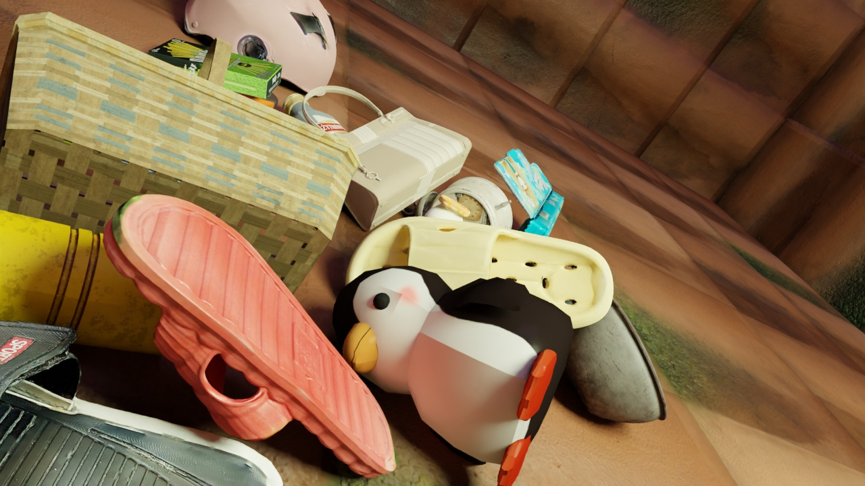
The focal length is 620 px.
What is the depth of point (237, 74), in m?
0.798
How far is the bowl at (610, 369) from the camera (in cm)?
65.1
